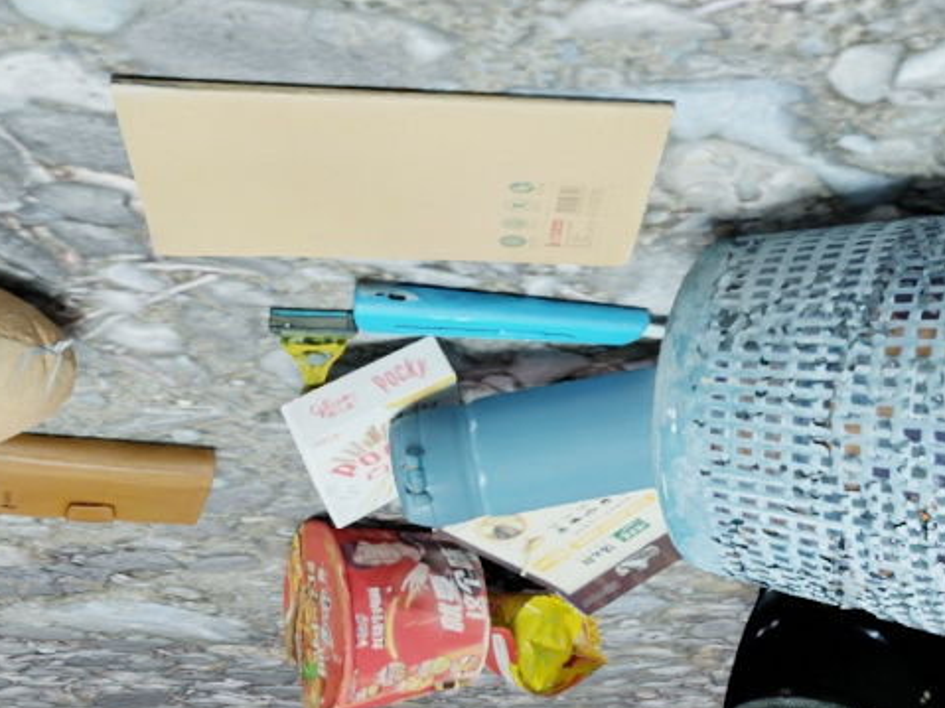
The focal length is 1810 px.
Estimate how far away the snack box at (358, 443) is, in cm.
97.4
